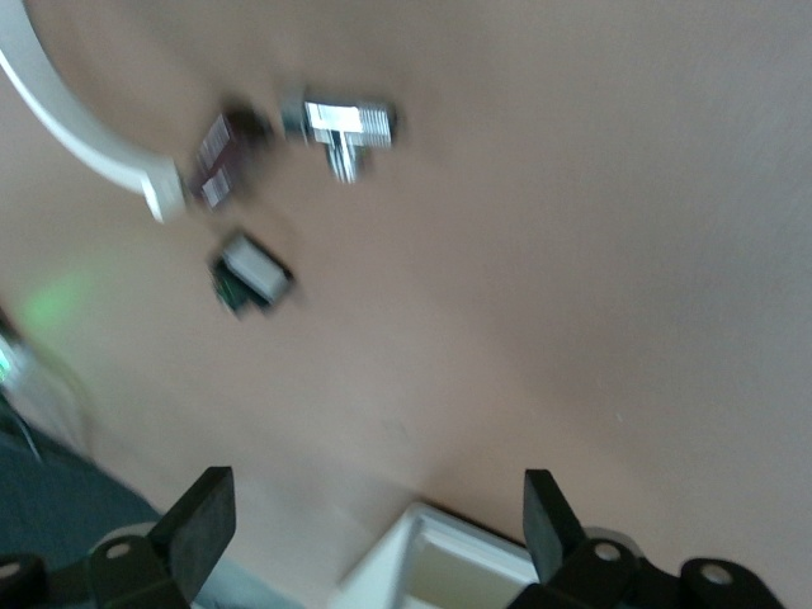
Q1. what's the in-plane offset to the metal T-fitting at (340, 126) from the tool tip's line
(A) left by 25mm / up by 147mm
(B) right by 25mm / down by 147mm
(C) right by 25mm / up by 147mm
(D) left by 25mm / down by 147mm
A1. A

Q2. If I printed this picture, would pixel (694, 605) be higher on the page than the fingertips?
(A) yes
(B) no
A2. B

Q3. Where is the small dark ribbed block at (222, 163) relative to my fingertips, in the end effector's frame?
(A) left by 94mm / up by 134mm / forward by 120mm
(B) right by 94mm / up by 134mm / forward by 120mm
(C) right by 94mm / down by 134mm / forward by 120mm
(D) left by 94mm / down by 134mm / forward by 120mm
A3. A

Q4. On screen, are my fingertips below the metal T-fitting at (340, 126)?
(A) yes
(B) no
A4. A

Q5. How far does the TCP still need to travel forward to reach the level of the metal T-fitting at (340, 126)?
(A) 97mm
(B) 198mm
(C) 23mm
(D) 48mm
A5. A

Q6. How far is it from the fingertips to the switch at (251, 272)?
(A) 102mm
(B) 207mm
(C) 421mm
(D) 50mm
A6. B

